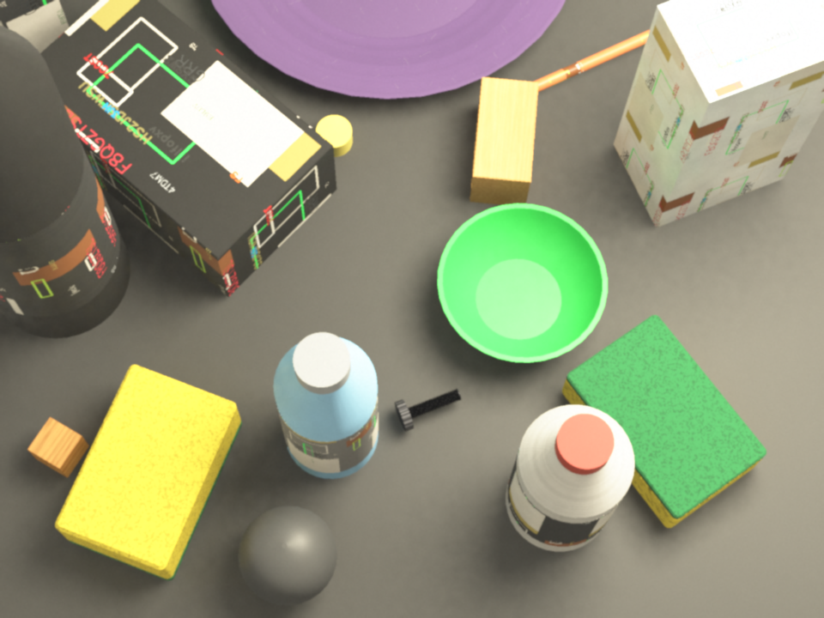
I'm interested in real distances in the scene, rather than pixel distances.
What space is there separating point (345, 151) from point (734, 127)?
259mm

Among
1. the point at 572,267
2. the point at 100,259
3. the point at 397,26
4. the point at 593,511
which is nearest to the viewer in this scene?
the point at 593,511

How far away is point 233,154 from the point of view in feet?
2.980

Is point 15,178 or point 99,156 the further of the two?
point 99,156

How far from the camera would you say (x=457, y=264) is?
935 mm

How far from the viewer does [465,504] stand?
903 millimetres

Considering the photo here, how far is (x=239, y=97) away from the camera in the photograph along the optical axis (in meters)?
0.922

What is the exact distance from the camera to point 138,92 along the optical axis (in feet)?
3.025

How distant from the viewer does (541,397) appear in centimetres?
92.7

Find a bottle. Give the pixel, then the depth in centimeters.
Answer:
(328, 405), 79.8 centimeters

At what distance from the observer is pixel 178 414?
2.885 ft

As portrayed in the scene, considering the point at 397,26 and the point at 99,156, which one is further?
the point at 397,26

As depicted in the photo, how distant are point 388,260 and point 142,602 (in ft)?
0.856

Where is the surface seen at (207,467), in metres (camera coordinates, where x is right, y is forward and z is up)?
(-0.119, 0.869, -0.092)

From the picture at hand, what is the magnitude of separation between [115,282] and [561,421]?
297mm

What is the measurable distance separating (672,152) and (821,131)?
0.160m

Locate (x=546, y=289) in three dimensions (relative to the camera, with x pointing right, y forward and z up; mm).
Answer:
(85, 947, 12)

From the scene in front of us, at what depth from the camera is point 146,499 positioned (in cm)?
86.2
